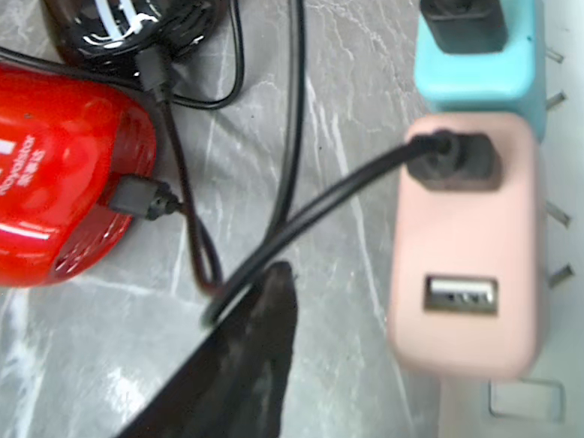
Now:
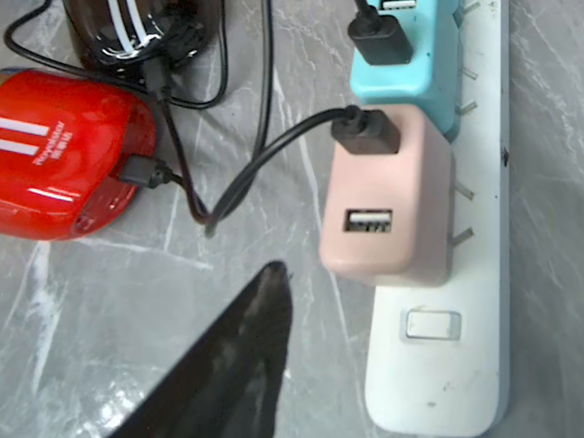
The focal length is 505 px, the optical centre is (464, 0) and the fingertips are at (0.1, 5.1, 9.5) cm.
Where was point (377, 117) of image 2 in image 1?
[480, 146]
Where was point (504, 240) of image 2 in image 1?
out of view
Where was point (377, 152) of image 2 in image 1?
[468, 191]
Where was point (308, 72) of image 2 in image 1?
[343, 63]
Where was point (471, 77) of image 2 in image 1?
[555, 59]
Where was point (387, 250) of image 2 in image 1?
[493, 344]
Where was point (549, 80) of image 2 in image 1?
out of view
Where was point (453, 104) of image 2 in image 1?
[542, 98]
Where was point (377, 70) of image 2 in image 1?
[459, 63]
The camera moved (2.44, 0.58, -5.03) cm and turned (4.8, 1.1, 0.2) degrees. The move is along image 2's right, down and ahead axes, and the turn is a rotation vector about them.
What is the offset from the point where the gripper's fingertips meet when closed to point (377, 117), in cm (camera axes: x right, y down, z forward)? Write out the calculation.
In image 1: (480, 146)
Lens distortion: small
Corrected for the turn = (480, 146) rotated by (-4.8, -1.1, -0.2) degrees = (471, 193)
Parallax in x = 471 − 377 = 94 px
Pixels from centre = 471 − 464 = 7 px
Depth = (focal length × move right − pixels from centre × move ahead) ÷ parallax = (505 × 2.44 − 7 × (-5.03)) ÷ 94 = (1232.2 − (-35.21)) ÷ 94 = 1267.41 ÷ 94 = 13.5 cm
Right of the camera ≈ -2.3 cm
Down from the camera ≈ 2.9 cm
From the fingertips = (right, down, depth) − fingertips = (-2.3, 2.9, 13.5) − (0.1, 5.1, 9.5) = (-2.4, -2.2, 4.0) cm
Between the fingers? no
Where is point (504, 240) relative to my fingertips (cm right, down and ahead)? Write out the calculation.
In image 1: out of view, so can't triangulate
Depth ≈ 16.8 cm
Right of the camera ≈ 1.3 cm
Down from the camera ≈ 7.4 cm
From the fingertips = (right, down, depth) − fingertips = (1.3, 7.4, 16.8) − (0.1, 5.1, 9.5) = (1.2, 2.3, 7.3) cm
Between the fingers? no
